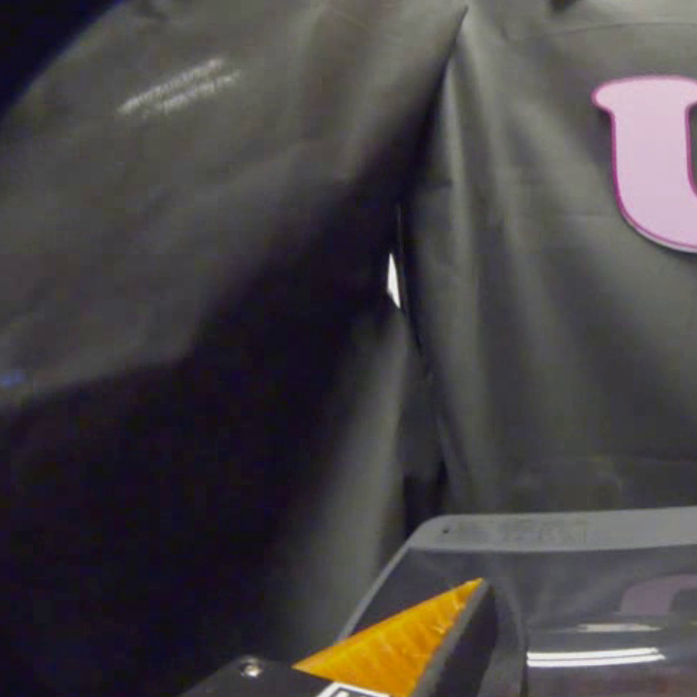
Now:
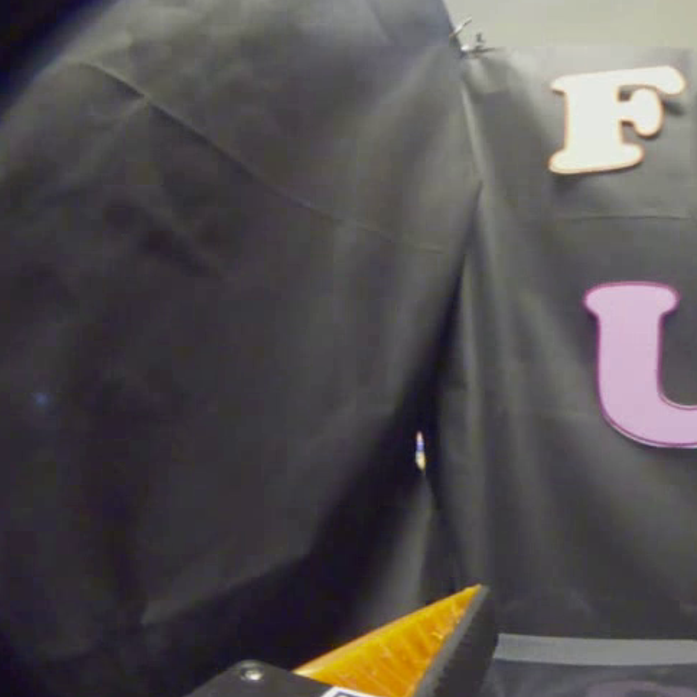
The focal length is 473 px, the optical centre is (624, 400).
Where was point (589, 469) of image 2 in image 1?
[611, 288]
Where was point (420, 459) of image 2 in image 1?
[393, 289]
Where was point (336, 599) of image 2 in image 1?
[258, 453]
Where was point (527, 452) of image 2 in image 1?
[530, 272]
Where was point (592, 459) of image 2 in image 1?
[611, 271]
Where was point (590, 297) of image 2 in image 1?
[601, 94]
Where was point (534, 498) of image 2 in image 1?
[542, 331]
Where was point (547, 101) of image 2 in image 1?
out of view
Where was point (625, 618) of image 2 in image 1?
[668, 488]
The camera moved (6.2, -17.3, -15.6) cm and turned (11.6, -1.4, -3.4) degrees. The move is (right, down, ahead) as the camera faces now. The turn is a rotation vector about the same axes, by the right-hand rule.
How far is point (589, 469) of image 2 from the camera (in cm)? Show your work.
Same point in image 1: (611, 288)
Lens distortion: too large to triangulate
Depth ≈ 77.0 cm
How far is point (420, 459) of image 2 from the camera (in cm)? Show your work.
Same point in image 1: (393, 289)
Lens distortion: too large to triangulate
Depth ≈ 68.7 cm
